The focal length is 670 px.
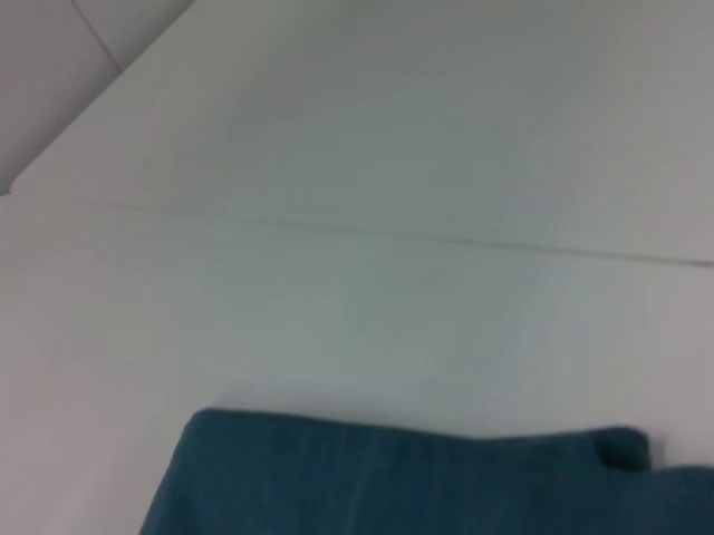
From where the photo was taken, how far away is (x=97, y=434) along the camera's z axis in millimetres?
429

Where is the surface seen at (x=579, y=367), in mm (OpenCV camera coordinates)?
(108, 48, 339)

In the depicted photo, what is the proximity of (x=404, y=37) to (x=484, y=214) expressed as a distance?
0.284 metres

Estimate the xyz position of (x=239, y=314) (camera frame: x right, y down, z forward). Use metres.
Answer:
(-0.084, 0.030, 0.459)

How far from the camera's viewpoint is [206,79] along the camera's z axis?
74.8 cm

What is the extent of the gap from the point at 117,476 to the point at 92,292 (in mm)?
191

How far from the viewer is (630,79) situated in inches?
18.98

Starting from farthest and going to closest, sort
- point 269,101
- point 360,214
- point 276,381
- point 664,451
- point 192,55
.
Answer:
point 192,55
point 269,101
point 360,214
point 276,381
point 664,451

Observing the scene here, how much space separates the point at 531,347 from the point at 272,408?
0.492ft

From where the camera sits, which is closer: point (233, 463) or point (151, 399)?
point (233, 463)

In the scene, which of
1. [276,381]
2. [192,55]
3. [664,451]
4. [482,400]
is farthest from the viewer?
[192,55]

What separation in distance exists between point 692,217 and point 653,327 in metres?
0.079

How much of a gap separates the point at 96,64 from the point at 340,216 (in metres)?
0.516

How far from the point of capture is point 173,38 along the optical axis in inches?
34.21

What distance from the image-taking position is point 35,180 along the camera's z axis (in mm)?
730

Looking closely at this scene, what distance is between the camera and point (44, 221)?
65.7 cm

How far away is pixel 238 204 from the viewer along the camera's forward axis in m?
0.554

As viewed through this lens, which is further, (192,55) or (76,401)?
(192,55)

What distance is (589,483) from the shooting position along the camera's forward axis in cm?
28.2

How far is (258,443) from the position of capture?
32.4 centimetres

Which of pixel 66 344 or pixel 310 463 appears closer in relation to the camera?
pixel 310 463

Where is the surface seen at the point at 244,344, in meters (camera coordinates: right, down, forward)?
(-0.076, 0.048, 0.436)

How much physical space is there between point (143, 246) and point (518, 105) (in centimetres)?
32.0
